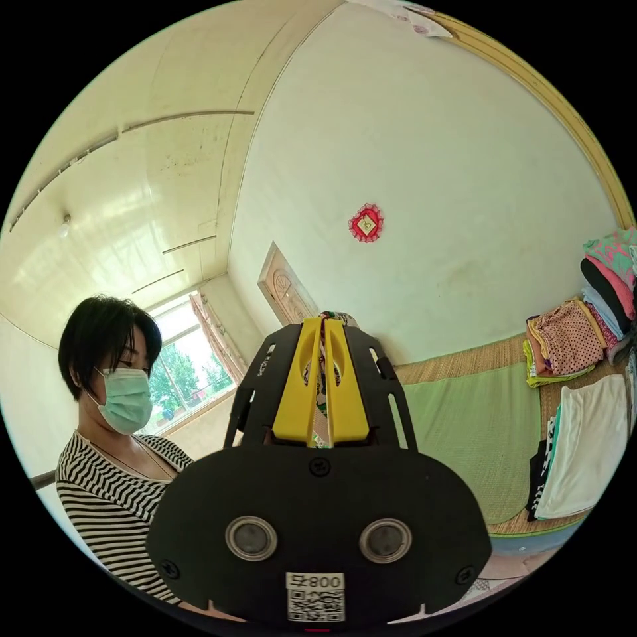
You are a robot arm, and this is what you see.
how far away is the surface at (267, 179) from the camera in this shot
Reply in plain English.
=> 1.46 metres.
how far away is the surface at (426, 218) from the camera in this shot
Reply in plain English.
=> 0.82 metres.
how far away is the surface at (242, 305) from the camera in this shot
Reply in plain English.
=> 3.27 metres.
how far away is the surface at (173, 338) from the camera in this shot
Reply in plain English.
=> 2.74 metres.
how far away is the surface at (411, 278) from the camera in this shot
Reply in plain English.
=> 1.06 metres.
